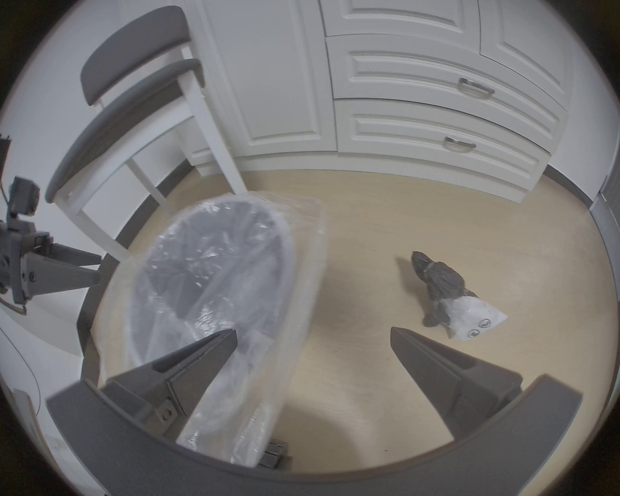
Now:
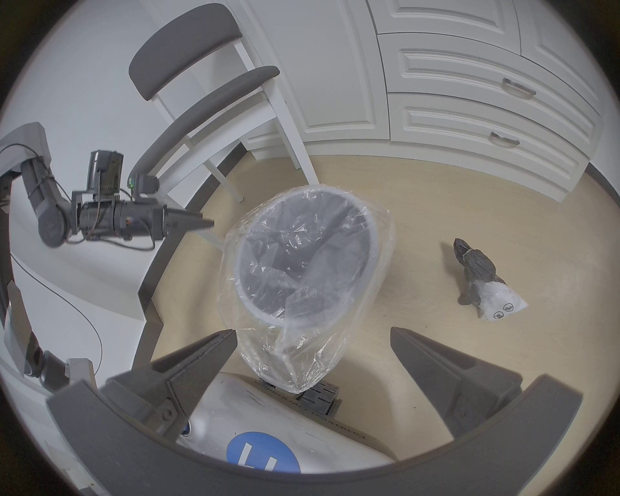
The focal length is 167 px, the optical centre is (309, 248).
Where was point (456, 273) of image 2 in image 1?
[418, 291]
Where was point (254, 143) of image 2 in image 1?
[198, 157]
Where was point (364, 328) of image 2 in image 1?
[311, 368]
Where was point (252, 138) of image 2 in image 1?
[195, 152]
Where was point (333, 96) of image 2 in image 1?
[277, 105]
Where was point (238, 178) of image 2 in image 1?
[179, 198]
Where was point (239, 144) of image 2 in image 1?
[185, 160]
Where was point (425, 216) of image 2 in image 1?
[376, 229]
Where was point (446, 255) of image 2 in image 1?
[403, 271]
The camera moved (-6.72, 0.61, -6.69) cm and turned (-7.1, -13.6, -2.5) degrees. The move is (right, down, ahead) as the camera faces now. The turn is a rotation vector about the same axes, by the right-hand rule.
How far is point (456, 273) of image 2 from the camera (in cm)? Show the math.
In image 1: (418, 291)
Lens distortion: too large to triangulate
Depth by eye: about 33.6 cm
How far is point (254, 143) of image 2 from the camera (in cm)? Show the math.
In image 1: (198, 157)
Lens distortion: too large to triangulate
Depth by eye: about 81.4 cm
